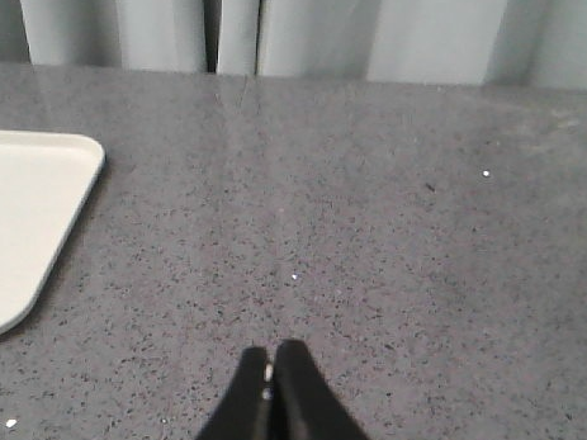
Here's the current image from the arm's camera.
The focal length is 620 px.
How far is the spot at pixel (401, 189) from me, looking through this camera?
~19.7in
What is the depth value of the spot at pixel (337, 195)?
~19.3in
What depth would a depth sensor at the camera report for the spot at pixel (379, 387)?
~13.8in
Let me know whether the spot at pixel (412, 137) is farther from the camera than 50in.
no
farther from camera: the spot at pixel (254, 58) or the spot at pixel (486, 322)?
the spot at pixel (254, 58)
